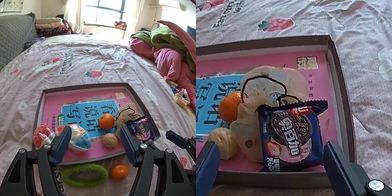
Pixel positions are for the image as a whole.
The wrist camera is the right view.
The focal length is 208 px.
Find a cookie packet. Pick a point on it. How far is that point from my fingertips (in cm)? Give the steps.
Where the fingertips would meet: at (274, 148), depth ≈ 12.9 cm
Cookie packet: at (292, 138), depth ≈ 17.5 cm
Forward = object depth - fingertip depth = 17.5 - 12.9 = 4.6 cm
Right of the fingertips ≈ 1.6 cm
Down from the fingertips ≈ 0.4 cm
Total distance = √(forward² + right² + down²) = √(4.6² + 1.6² + 0.4²) = 4.9 cm
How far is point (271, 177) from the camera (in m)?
0.17
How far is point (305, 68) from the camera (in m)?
0.30
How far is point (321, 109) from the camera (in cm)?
18.4
